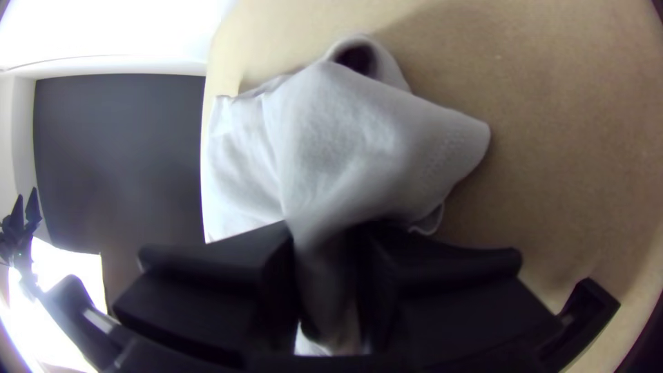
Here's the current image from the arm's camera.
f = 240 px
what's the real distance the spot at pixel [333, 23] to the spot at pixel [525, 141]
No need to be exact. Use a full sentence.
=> The spot at pixel [525, 141] lies at a distance from the spot at pixel [333, 23] of about 12 cm.
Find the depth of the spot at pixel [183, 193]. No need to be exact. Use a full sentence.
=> The spot at pixel [183, 193] lies at roughly 135 cm from the camera.
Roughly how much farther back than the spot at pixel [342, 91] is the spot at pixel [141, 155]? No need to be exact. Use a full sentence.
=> The distance from the camera to the spot at pixel [141, 155] exceeds that to the spot at pixel [342, 91] by 107 cm.
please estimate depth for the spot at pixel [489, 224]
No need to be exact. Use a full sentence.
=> Measured from the camera, the spot at pixel [489, 224] is 7 cm away.
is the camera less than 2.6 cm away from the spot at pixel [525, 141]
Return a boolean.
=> False
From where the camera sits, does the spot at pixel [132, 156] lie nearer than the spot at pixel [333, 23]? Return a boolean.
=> False
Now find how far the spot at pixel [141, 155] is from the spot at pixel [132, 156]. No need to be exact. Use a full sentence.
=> The estimated distance from the spot at pixel [141, 155] to the spot at pixel [132, 156] is 7 cm.
